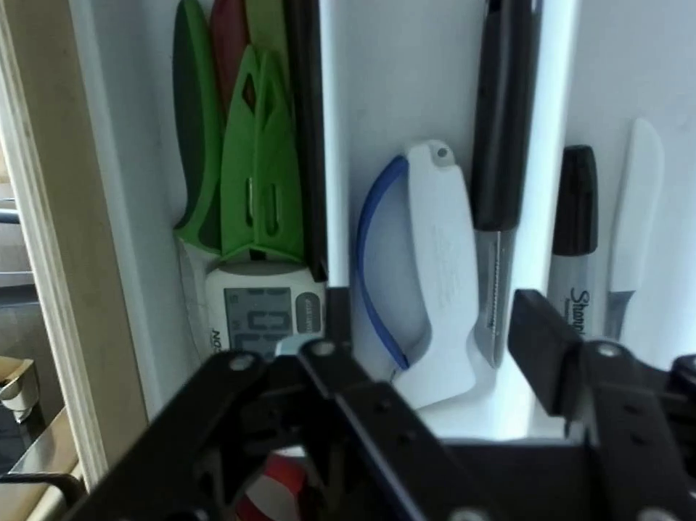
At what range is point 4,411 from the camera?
29.9 centimetres

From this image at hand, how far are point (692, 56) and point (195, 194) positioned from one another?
0.235m

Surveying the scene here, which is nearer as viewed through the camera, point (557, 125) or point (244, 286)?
point (557, 125)

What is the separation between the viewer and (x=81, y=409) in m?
0.215

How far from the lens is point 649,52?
0.790ft

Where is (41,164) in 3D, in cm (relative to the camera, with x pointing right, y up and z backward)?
(-10.7, 3.4, -18.3)

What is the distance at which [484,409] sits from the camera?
0.291m

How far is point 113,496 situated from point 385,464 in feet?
0.136

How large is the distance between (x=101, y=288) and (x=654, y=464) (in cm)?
20.7

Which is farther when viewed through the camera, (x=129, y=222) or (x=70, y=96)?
(x=129, y=222)

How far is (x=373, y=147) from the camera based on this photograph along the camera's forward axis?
0.258 m

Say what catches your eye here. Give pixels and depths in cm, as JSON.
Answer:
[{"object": "black-handled knife", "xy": [506, 117], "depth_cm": 23.4}, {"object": "marker", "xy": [575, 218], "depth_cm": 25.5}, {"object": "timer", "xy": [259, 312], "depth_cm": 27.5}]

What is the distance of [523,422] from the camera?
10.46 inches

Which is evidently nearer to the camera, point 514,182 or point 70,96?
point 70,96

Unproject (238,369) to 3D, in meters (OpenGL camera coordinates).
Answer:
(-0.023, -0.023, -0.112)

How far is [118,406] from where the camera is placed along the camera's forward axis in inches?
9.39

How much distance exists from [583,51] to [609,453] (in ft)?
0.681

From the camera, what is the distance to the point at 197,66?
9.22 inches
